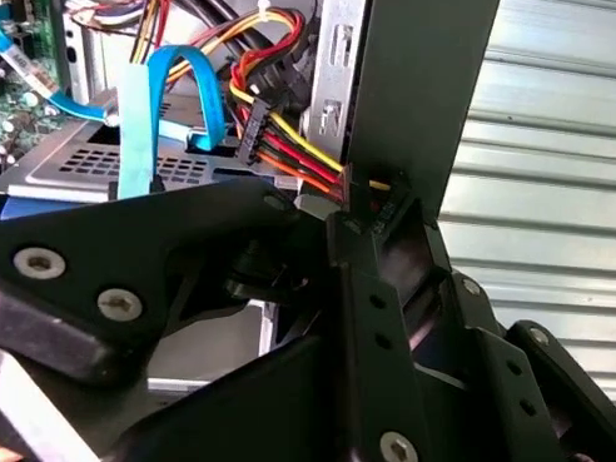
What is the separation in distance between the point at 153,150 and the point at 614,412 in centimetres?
12.3

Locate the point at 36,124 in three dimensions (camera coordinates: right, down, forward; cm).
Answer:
(-16.3, -6.4, 30.9)

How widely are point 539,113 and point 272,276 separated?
28.9cm

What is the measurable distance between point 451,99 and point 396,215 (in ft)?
0.128

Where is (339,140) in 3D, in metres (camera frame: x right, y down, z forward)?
(0.010, -0.029, 0.160)

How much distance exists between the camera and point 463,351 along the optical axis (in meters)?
0.101

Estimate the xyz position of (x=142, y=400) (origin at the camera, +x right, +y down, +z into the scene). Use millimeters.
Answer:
(-24, 24, 71)

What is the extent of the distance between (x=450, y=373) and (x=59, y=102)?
0.237 meters

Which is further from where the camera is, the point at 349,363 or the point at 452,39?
the point at 452,39

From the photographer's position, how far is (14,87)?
297mm

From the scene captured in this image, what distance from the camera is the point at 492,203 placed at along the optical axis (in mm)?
367

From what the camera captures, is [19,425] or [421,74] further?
[421,74]

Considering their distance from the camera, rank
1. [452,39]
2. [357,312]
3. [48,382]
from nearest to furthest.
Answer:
1. [48,382]
2. [357,312]
3. [452,39]

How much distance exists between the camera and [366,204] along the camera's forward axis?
0.141 m

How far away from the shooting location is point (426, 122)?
0.501 ft

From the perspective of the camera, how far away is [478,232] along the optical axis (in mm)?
380

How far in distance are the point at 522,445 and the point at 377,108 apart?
105 millimetres

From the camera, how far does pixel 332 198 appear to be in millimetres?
162

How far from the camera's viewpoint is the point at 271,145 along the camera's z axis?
0.158m

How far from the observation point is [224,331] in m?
0.267

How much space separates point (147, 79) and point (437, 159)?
0.090m

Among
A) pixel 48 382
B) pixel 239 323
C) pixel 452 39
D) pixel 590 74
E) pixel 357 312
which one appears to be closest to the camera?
pixel 48 382

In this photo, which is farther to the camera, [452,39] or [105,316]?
[452,39]
